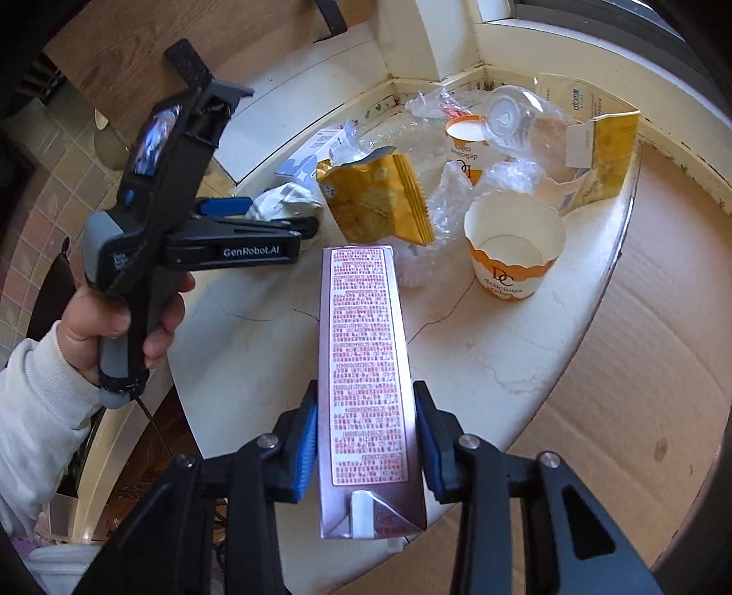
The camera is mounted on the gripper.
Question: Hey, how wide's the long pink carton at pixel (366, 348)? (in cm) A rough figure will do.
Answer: It measures about 4 centimetres.

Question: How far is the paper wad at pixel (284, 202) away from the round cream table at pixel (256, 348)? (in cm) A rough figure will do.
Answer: 13 centimetres or so.

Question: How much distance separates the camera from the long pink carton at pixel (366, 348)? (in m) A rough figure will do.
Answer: Depth: 0.11 metres.

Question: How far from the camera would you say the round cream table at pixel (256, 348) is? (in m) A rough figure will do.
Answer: The camera is 0.21 metres from the round cream table at pixel (256, 348).

